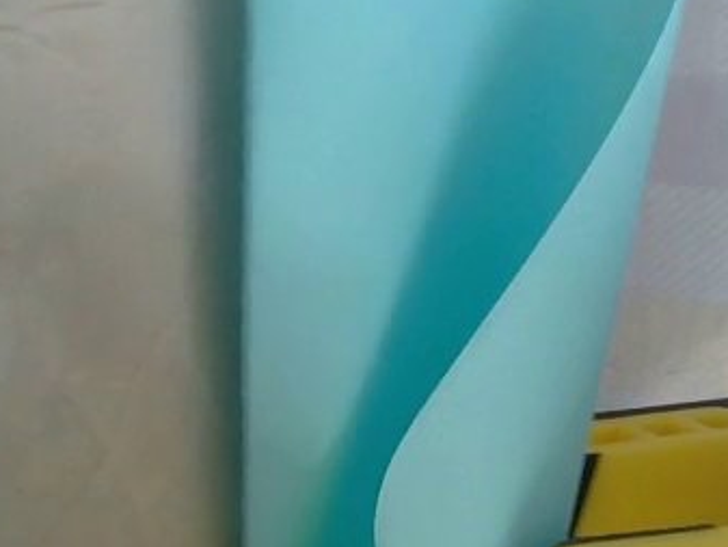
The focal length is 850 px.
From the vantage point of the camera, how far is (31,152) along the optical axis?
0.065 m

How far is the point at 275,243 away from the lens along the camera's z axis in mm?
87

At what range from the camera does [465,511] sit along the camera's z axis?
101 millimetres

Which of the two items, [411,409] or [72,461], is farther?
[411,409]

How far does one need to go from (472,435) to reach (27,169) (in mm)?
59

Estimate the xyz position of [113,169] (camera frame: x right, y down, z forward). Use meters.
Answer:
(-0.021, -0.009, 0.072)

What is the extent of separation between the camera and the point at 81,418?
7.2cm

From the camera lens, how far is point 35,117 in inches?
2.57

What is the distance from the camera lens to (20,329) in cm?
6.6

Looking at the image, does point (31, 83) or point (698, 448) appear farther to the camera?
point (698, 448)

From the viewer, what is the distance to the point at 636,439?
14.1cm

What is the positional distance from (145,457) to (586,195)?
0.209 feet

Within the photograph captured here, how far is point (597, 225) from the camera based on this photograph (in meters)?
0.111

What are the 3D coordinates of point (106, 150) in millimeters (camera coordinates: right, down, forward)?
(-21, -10, 71)

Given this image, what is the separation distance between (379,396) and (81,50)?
0.052m

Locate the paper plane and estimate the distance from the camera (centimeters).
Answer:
(413,238), 10.3 centimeters

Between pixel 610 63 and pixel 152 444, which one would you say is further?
pixel 610 63
